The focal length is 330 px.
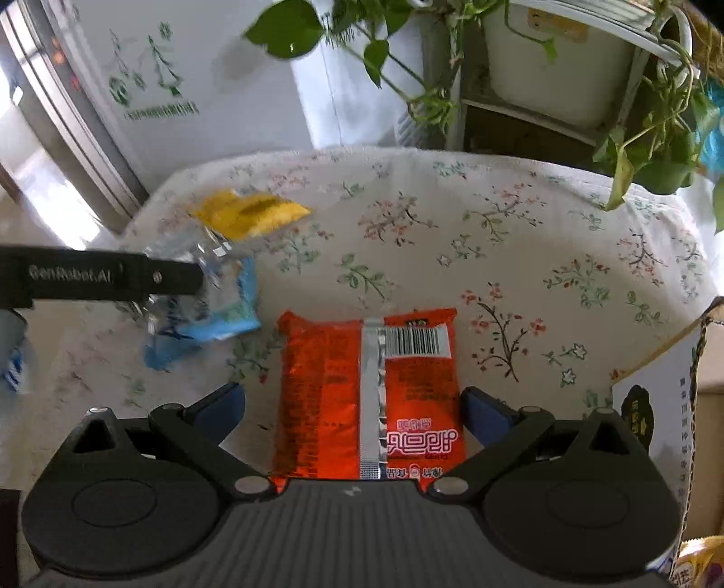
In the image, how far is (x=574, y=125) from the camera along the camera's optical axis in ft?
1.16

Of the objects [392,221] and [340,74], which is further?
[340,74]

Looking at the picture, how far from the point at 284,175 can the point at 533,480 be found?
0.29 m

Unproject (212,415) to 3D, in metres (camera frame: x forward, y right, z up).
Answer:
(0.096, -0.044, -0.034)

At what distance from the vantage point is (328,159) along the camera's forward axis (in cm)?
28.7

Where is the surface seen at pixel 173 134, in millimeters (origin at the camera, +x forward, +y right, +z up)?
(365, -242, 237)

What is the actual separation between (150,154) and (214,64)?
0.30 m

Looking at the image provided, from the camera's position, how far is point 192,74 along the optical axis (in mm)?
256

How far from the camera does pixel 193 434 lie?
72mm

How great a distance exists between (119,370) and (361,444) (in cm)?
18.0

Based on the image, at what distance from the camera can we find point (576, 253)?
0.645 feet

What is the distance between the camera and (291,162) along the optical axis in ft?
0.96

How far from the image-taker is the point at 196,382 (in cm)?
18.0

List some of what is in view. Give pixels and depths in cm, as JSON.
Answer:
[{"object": "flat orange snack packet", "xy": [367, 393], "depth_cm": 13.8}]

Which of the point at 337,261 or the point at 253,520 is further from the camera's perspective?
the point at 337,261

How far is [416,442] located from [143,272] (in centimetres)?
12.5

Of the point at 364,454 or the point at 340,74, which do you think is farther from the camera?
the point at 340,74

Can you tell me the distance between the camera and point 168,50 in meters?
0.23
